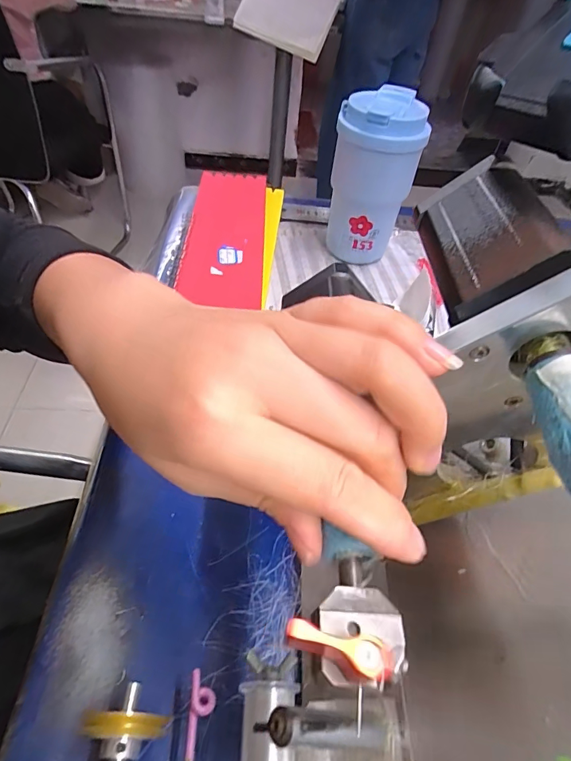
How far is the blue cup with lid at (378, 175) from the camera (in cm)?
44.2
